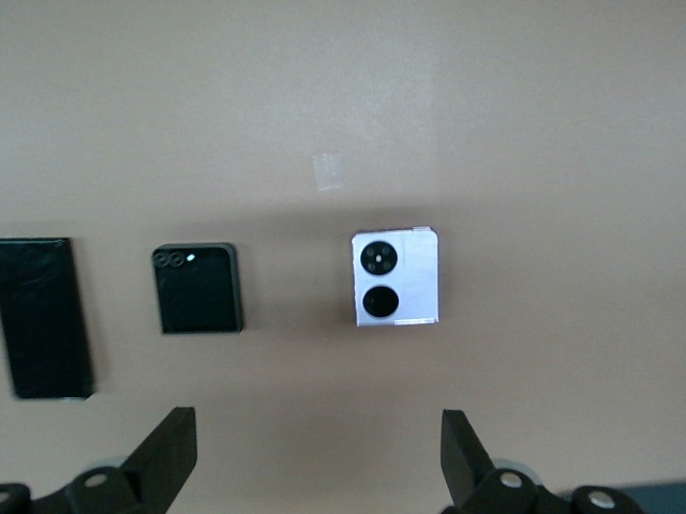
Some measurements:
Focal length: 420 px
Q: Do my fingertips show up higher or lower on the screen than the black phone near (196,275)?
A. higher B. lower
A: B.
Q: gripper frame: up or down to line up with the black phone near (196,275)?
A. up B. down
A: A.
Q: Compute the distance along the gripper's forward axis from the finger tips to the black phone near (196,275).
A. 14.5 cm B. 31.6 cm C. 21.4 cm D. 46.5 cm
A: C.
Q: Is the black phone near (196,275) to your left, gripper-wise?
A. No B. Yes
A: B.
